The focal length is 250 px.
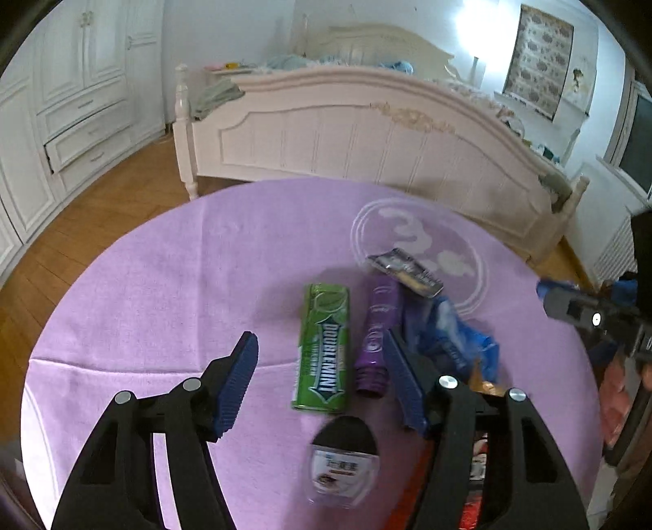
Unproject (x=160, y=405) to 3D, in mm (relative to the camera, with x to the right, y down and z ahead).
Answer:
(-54, 45, 64)

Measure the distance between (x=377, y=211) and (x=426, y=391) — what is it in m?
0.22

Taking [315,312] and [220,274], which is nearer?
[315,312]

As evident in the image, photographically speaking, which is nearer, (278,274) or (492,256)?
(278,274)

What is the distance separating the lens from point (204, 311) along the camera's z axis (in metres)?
0.16

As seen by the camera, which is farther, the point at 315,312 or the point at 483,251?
the point at 483,251

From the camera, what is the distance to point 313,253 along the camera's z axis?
214 mm

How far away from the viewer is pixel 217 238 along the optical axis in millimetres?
207

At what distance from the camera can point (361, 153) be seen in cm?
89.4

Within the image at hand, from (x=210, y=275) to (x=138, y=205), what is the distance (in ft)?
4.62

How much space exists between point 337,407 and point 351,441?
2.2 centimetres

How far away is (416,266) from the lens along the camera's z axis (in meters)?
0.21

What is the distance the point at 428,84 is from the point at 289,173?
67.2 cm

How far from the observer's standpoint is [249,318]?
166mm

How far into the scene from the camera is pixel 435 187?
92.7 centimetres

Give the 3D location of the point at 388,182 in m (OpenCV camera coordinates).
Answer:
(0.283, -0.367, 0.965)

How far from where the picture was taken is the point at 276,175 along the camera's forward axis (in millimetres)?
1032

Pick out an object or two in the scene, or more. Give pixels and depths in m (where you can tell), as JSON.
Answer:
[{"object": "green Doublemint pack", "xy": [324, 347], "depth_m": 0.140}, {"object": "purple cloth", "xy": [163, 285], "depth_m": 0.168}, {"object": "black cap", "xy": [345, 435], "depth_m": 0.114}, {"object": "purple tube", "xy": [377, 334]}, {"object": "crumpled blue wrapper", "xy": [452, 334], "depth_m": 0.141}, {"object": "pale bed footboard", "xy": [366, 135], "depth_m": 0.830}]
